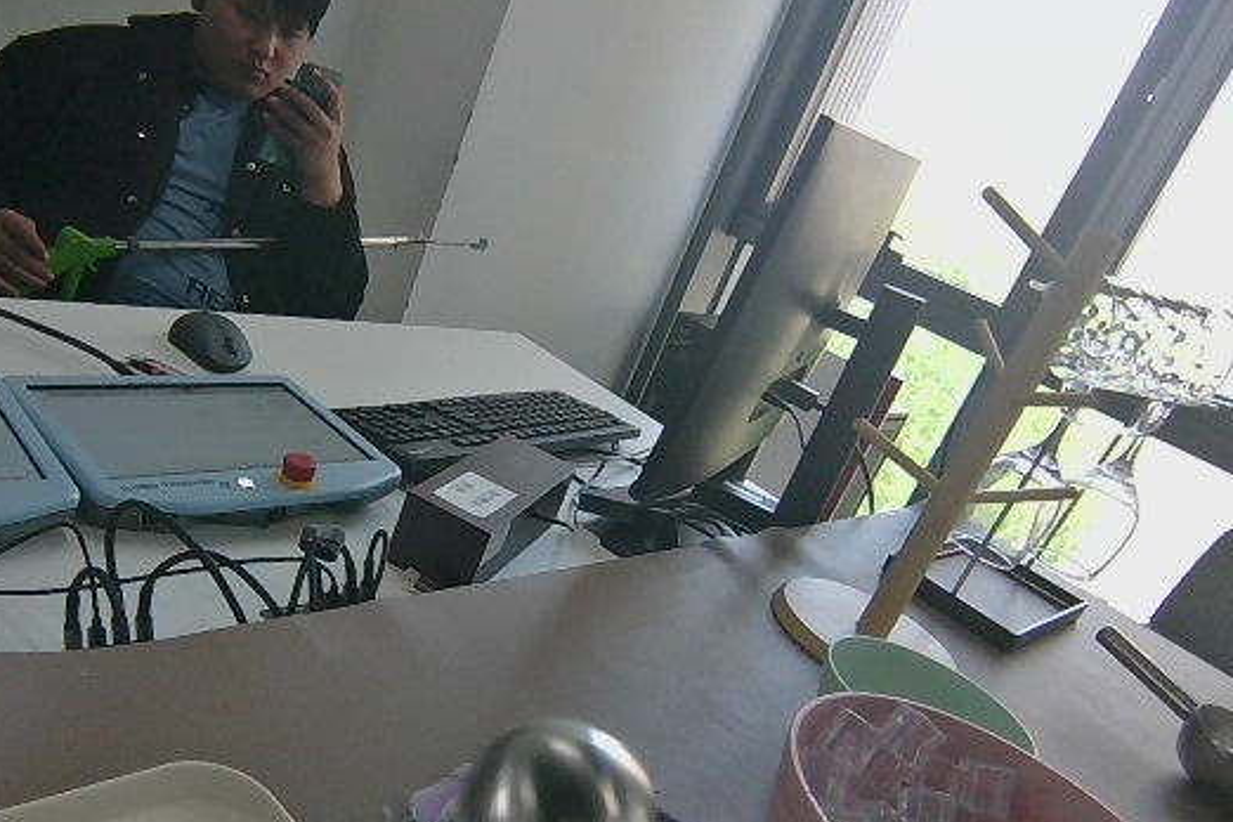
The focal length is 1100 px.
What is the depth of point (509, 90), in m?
2.246
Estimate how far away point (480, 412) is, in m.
1.274
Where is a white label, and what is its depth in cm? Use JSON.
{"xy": [468, 492], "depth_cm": 94.3}
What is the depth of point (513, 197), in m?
2.412
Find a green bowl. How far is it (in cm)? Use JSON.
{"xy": [868, 664], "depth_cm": 71.7}
